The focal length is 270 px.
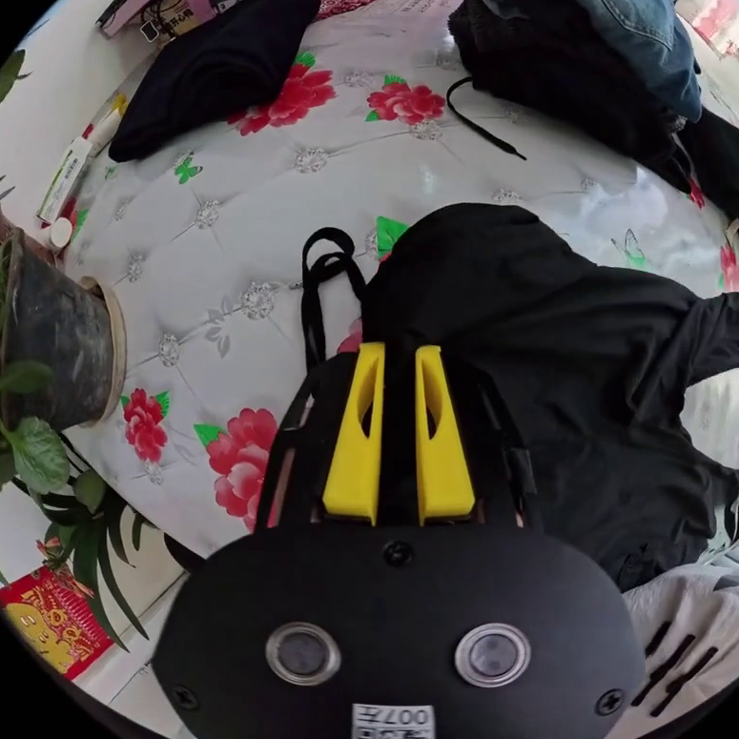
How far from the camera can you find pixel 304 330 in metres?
0.198

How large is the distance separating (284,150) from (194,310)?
0.169 m

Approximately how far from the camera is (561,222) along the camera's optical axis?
0.566 feet

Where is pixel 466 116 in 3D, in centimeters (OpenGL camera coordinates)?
(8.7, 24.2, -17.3)

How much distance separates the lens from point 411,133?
0.180 meters

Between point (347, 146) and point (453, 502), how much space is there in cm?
26.6

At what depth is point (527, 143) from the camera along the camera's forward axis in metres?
0.169

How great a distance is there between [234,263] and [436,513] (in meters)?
0.230

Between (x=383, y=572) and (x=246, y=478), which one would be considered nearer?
(x=383, y=572)

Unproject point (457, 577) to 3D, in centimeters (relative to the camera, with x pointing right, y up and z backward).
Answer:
(1.6, -4.3, -4.3)

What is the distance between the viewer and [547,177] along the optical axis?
0.170m

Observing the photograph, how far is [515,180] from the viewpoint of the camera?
174mm

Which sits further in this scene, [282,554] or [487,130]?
[487,130]

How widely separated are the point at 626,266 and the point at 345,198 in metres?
0.275

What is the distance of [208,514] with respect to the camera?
0.216 metres

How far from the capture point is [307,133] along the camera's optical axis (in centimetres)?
19.0

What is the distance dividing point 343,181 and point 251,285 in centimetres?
11.5

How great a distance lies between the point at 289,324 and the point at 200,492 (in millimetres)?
183

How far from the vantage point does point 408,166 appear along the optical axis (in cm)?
18.3

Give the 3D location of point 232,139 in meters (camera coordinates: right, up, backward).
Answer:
(-0.156, 0.234, -0.198)

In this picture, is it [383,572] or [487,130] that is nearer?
[383,572]
